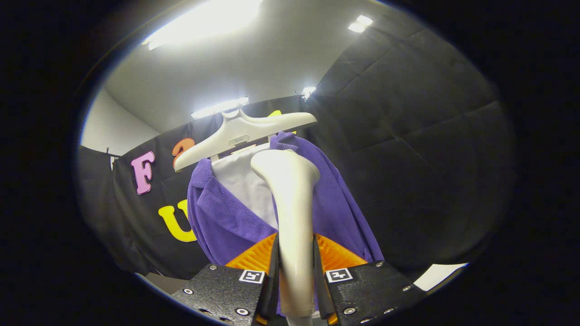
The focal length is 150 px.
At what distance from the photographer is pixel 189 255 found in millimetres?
555

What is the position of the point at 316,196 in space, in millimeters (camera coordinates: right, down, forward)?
(35, 51, 234)

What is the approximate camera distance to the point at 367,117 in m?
0.582

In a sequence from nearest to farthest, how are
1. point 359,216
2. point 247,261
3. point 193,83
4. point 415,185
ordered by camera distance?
1. point 247,261
2. point 359,216
3. point 415,185
4. point 193,83

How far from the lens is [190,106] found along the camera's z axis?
193.5cm

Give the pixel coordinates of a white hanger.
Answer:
(240,131)

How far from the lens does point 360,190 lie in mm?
750

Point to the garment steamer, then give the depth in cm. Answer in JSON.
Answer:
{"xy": [292, 213], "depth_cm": 12.3}

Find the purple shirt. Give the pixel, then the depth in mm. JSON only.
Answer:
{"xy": [226, 222], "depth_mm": 207}

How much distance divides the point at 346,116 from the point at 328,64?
2354 millimetres

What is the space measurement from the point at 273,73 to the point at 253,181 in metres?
2.594

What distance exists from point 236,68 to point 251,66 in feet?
0.736

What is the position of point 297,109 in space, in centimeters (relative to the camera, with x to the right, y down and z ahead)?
(2.3, -50.0, 101.3)

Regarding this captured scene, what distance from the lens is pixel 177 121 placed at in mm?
2068

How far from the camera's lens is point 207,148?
0.265 meters

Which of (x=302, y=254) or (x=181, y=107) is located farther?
(x=181, y=107)

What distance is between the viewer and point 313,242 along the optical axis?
0.114 m

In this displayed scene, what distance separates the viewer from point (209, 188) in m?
0.218

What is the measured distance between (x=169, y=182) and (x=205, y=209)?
0.776m

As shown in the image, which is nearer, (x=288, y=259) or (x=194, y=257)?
(x=288, y=259)
